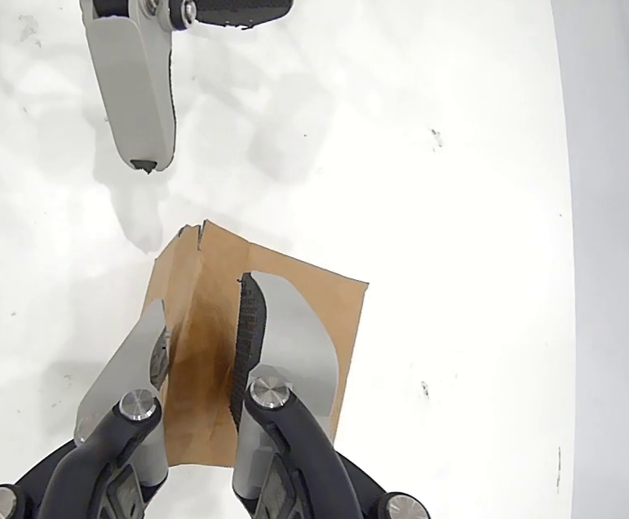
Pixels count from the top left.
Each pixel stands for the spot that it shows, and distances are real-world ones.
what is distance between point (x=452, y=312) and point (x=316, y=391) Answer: Approximately 8.9 inches.
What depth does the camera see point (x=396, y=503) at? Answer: Somewhere near 2.9 inches.
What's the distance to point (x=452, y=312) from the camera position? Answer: Approximately 11.9 inches.
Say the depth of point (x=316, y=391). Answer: I'd say 3.8 inches.
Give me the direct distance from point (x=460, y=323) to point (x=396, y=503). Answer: That's roughly 9.7 inches.
